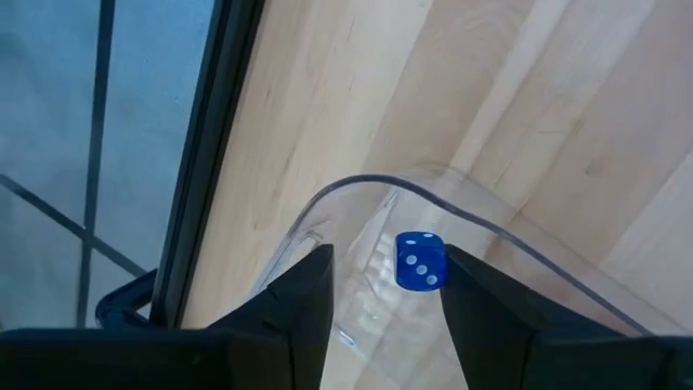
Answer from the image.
Of the small blue die at (420, 261) and the point at (204, 320), the more distant from the viewpoint is the point at (204, 320).
The point at (57, 31) sits 145 cm from the camera.
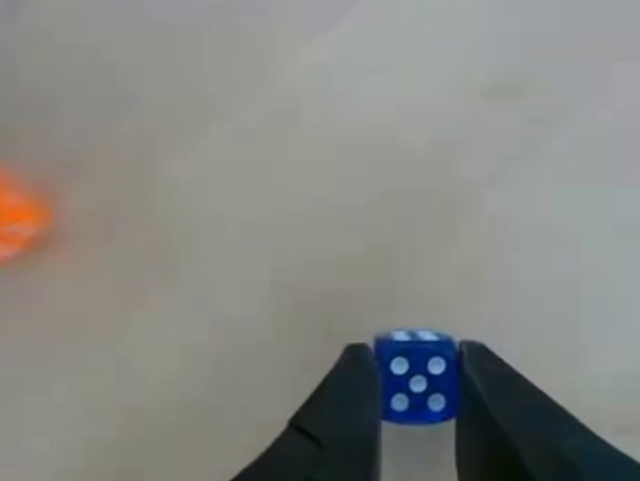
Of the point at (343, 466) and the small blue die at (415, 380), the more distant from the viewpoint is the small blue die at (415, 380).
The point at (471, 324) sits 13 cm from the camera.
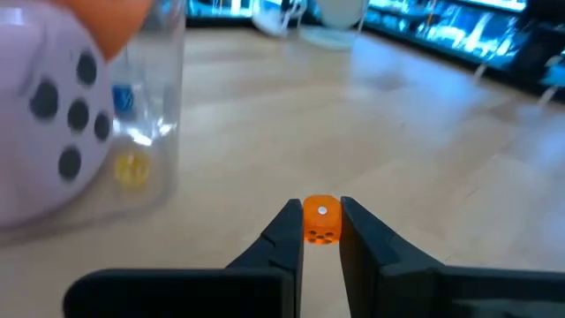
Of the small orange die at (321, 221) and the point at (531, 79), the more distant from the viewpoint is the point at (531, 79).
The point at (4, 187) sits 12 cm from the camera.
